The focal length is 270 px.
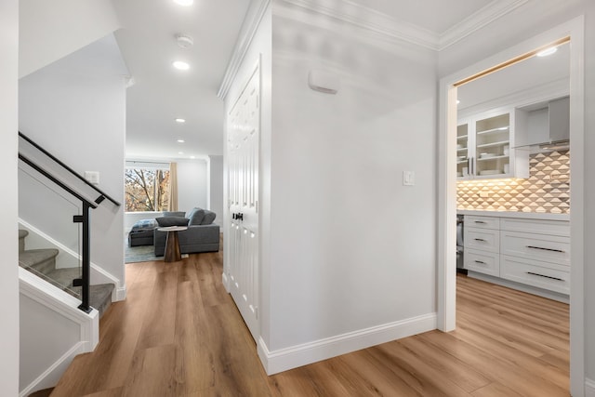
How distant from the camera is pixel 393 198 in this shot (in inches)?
83.2

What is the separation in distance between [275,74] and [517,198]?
3909 mm

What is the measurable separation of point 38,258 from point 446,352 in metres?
3.16

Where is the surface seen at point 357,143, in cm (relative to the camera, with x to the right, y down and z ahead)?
(44, -40, 196)

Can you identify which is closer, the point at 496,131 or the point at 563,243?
the point at 563,243

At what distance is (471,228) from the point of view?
3.83 meters

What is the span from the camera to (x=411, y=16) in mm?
1997

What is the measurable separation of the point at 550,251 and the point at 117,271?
15.9ft

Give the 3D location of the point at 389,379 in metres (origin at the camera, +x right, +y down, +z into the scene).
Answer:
(0.56, 1.12, 1.64)

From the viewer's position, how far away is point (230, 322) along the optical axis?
243 centimetres

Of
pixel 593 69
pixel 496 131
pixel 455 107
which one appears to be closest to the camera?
pixel 593 69

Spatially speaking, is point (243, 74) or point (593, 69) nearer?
point (593, 69)

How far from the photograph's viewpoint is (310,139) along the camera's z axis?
1.80 meters

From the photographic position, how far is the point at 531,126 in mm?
3621

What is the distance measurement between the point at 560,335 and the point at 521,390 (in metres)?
1.06

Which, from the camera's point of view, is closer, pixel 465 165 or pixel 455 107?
pixel 455 107

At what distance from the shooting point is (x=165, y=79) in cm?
309

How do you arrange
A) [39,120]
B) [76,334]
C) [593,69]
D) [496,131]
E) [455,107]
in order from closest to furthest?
1. [593,69]
2. [76,334]
3. [455,107]
4. [39,120]
5. [496,131]

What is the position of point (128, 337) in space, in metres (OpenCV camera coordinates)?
(-1.35, 1.12, 2.14)

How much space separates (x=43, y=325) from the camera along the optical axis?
1832 mm

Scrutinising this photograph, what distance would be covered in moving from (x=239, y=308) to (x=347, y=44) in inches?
97.6

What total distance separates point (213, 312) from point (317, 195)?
66.9 inches

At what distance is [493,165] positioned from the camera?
153 inches
